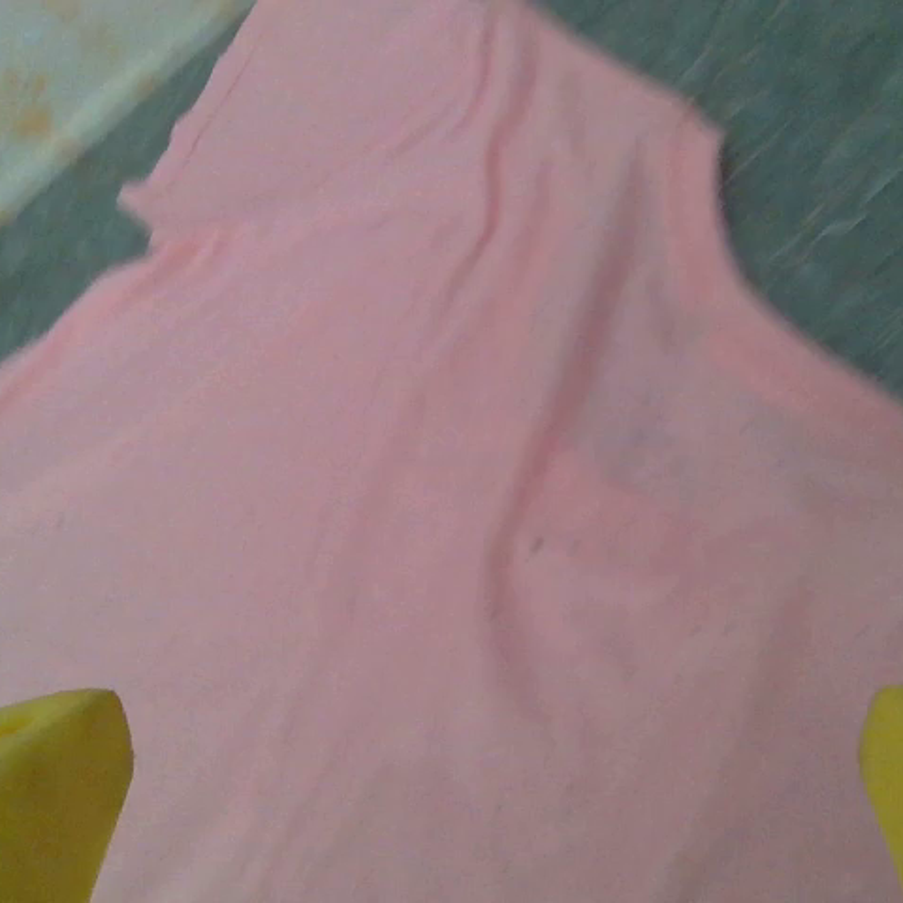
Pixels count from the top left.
<question>How far forward until the jaws are level with the pink cloth at (490, 569)?
1. 109 centimetres
2. 28 centimetres
3. 14 centimetres
4. 56 centimetres</question>
<answer>3</answer>
